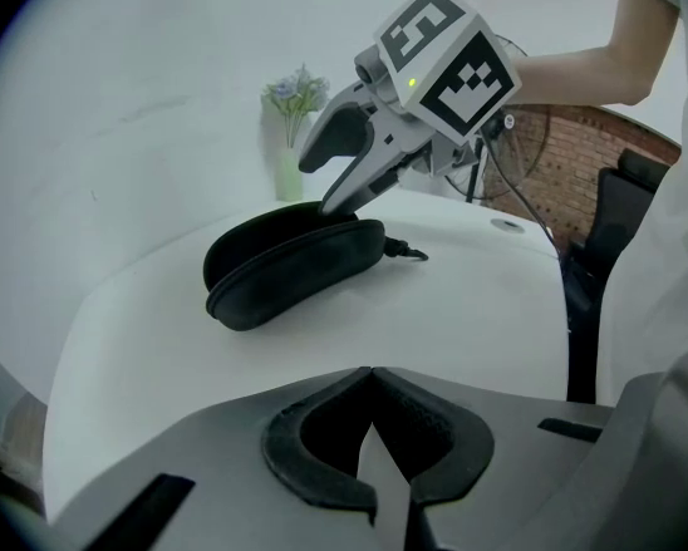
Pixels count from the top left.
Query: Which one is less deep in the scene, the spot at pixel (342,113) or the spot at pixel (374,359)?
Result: The spot at pixel (374,359) is the nearer one.
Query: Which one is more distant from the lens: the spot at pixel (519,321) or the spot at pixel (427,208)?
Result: The spot at pixel (427,208) is farther.
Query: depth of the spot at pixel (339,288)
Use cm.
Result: Depth: 18.3cm.
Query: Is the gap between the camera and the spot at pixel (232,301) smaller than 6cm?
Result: no
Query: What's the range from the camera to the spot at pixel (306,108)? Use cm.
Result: 33.8cm from the camera.
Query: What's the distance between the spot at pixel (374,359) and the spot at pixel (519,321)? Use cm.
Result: That's roughly 13.3cm.
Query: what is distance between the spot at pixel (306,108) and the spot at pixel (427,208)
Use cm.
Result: It comes to 34.6cm.
